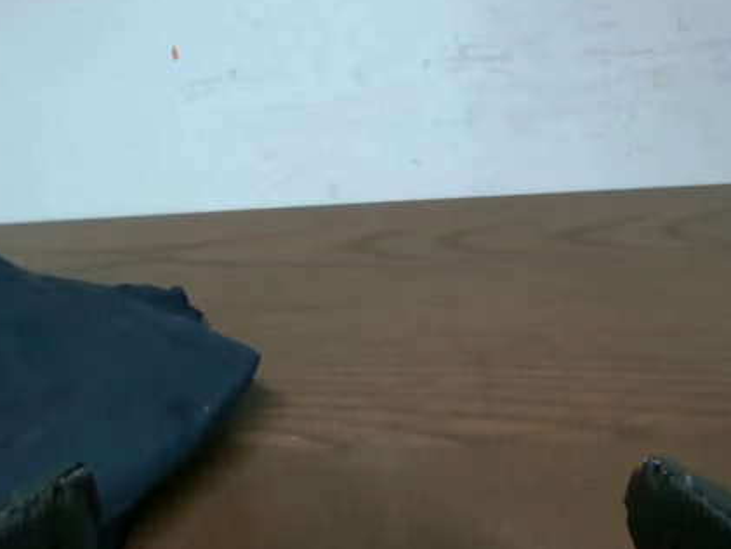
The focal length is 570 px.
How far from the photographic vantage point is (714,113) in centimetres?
55.4

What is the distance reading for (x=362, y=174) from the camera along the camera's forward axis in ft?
1.963

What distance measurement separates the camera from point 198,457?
316mm

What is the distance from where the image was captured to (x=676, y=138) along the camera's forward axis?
56.7 cm

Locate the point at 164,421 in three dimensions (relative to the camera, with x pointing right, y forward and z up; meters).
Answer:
(-0.092, 0.255, -0.067)

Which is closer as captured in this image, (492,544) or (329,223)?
(492,544)

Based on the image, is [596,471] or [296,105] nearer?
[596,471]

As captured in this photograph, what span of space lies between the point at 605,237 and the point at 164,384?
40.6cm

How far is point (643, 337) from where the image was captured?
1.262 ft

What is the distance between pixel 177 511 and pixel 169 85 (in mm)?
429

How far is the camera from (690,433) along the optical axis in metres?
0.309

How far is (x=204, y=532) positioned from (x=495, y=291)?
0.908 feet

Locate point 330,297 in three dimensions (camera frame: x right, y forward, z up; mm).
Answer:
(-28, 457, -19)

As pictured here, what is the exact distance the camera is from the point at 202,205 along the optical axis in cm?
62.6

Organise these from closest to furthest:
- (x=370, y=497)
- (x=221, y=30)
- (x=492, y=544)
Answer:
(x=492, y=544) → (x=370, y=497) → (x=221, y=30)

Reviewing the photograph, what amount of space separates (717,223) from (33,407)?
21.99 inches

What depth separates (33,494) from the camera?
77mm

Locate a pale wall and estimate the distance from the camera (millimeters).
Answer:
(379, 80), 552 millimeters
